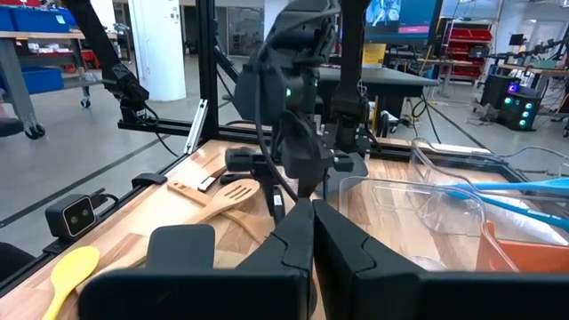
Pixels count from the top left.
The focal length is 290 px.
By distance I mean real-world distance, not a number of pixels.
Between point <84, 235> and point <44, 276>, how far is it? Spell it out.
Seven centimetres
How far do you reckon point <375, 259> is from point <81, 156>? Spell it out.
Three hundred fourteen centimetres
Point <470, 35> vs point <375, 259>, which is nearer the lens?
Point <375, 259>
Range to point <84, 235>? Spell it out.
Forty centimetres
